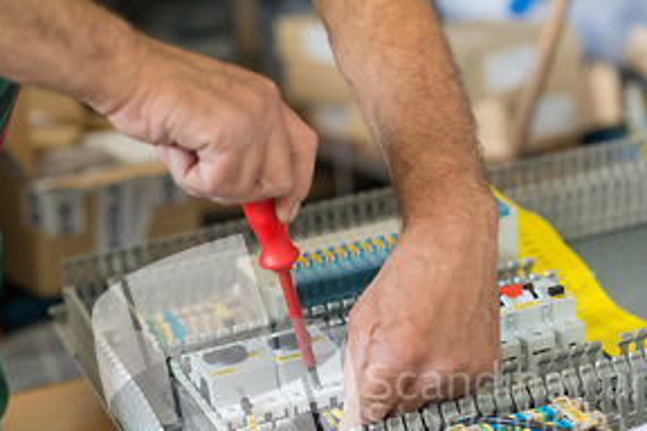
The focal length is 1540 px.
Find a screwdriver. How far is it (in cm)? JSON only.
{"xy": [281, 268], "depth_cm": 102.6}
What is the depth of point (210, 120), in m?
0.911
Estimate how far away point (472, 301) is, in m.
1.050
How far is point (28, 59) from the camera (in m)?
0.865
